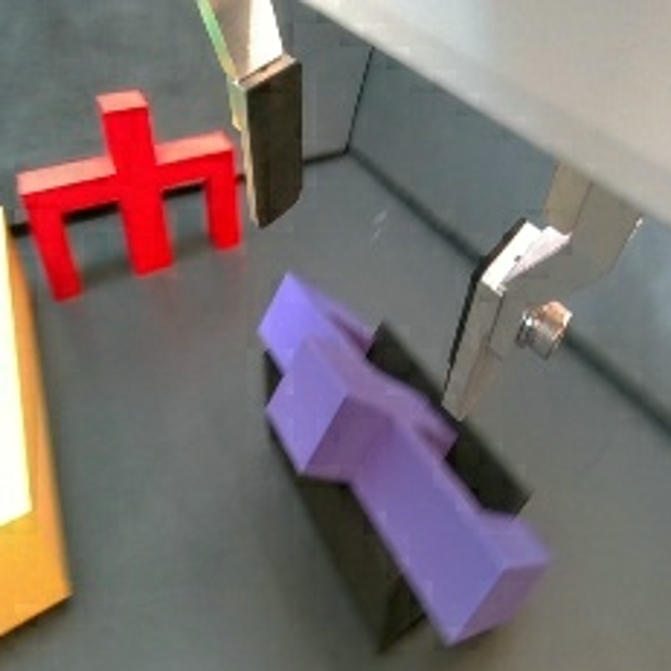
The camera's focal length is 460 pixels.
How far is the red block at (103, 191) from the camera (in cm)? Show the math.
True size ~ 15.2 cm
Edges: (30, 215), (231, 150)
Size in pixels = sqrt((231 - 30)**2 + (215 - 150)**2) = 211 px
Distance = focal length * true size / size in pixels = 460 * 15.2 / 211 = 33.1 cm
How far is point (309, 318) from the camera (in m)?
0.232
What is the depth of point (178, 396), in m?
0.298
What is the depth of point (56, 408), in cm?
28.7
